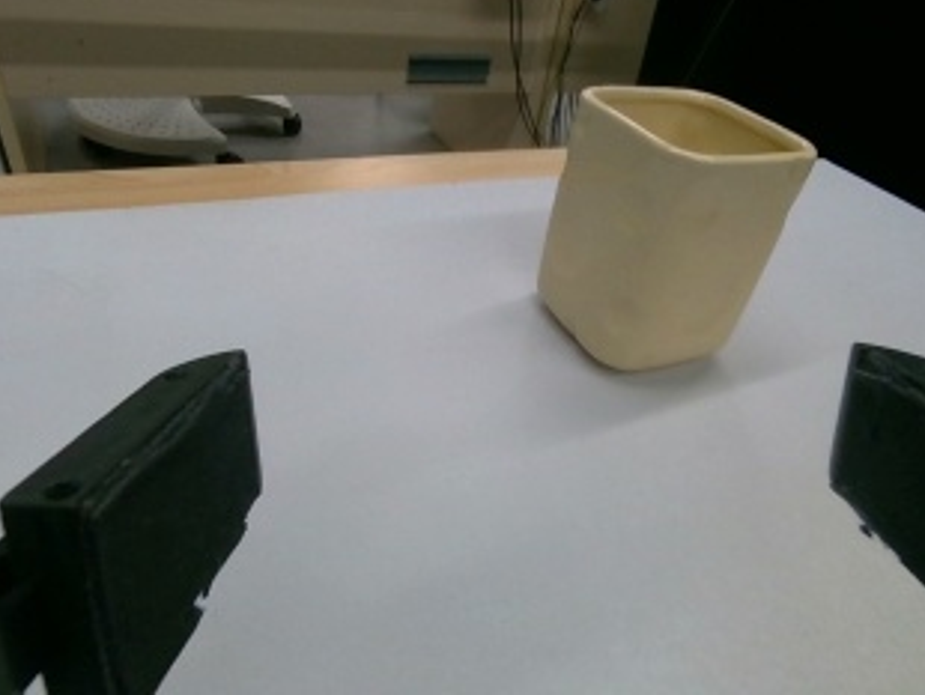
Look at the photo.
In this image, the depth of the cup is roughly 10 inches.
Width-wise, the cup comes in at 4 inches.
